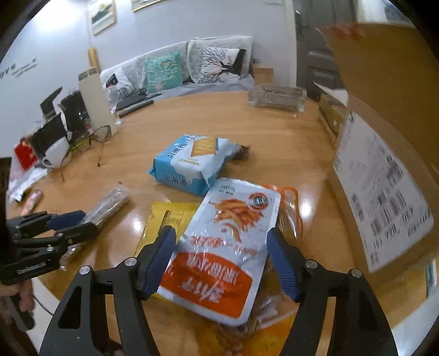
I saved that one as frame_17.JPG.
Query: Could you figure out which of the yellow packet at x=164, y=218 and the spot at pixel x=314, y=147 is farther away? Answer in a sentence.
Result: The spot at pixel x=314, y=147 is deeper.
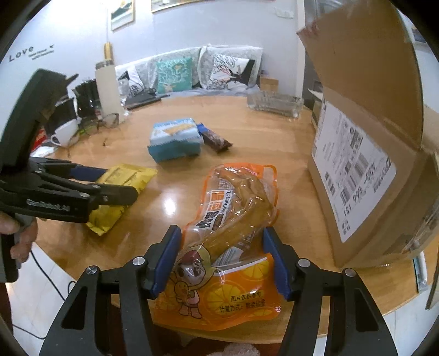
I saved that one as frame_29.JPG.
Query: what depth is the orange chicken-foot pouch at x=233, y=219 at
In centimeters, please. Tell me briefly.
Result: Maybe 12.2 centimetres.
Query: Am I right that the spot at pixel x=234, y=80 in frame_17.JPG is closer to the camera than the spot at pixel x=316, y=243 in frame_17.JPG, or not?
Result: nope
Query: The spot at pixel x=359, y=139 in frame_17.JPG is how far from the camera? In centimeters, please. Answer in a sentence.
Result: Its depth is about 10.5 centimetres.
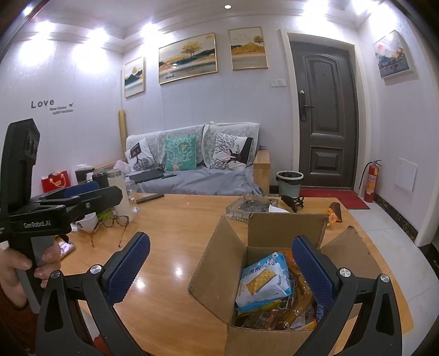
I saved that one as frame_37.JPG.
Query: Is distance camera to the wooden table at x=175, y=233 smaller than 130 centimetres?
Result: yep
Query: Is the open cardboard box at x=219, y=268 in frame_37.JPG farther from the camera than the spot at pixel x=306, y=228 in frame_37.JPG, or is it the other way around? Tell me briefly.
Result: The spot at pixel x=306, y=228 in frame_37.JPG, I'd say.
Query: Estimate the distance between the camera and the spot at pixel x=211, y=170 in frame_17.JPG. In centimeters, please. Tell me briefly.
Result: Maybe 16.6 centimetres.
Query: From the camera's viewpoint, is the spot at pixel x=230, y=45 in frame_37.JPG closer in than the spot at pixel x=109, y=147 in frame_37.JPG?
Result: yep
